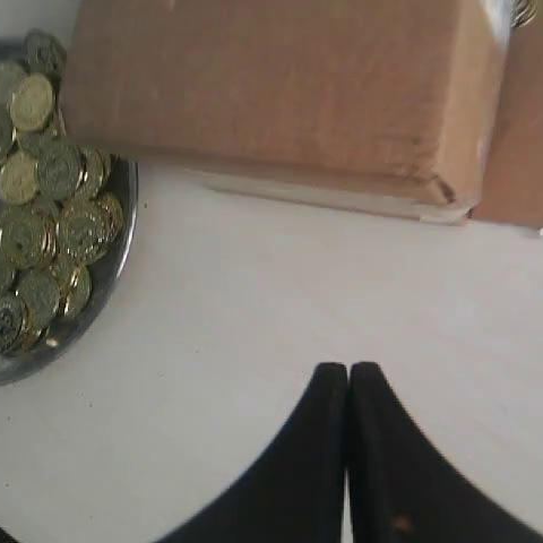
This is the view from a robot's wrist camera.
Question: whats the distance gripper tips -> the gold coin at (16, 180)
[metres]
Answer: 0.283 metres

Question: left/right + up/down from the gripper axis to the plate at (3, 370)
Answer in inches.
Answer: 7.1 inches to the left; 3.7 inches down

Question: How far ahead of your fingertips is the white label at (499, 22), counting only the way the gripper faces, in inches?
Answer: 4.1 inches

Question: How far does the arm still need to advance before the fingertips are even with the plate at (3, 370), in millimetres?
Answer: 160 millimetres

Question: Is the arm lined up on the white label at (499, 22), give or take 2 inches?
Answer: nope

